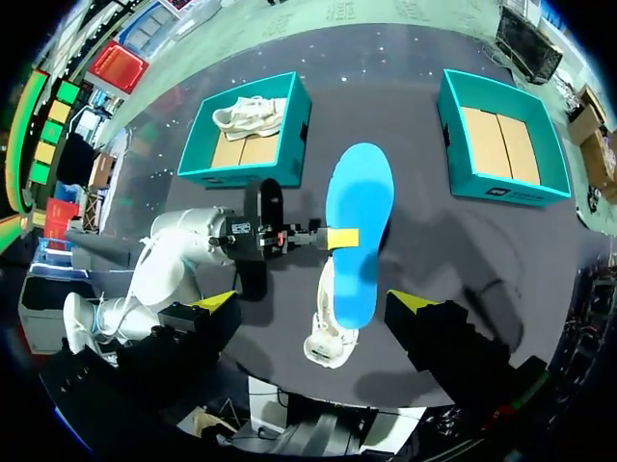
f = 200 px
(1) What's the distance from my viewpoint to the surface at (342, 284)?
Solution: Around 25.2 cm.
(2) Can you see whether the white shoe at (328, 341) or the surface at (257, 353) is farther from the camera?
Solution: The surface at (257, 353).
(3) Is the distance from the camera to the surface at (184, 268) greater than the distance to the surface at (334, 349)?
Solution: No.
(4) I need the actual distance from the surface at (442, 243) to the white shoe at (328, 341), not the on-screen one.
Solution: Around 33.9 cm.
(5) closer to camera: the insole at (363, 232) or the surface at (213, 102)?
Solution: The insole at (363, 232).
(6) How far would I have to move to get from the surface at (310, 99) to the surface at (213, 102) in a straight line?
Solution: Around 34.4 cm.
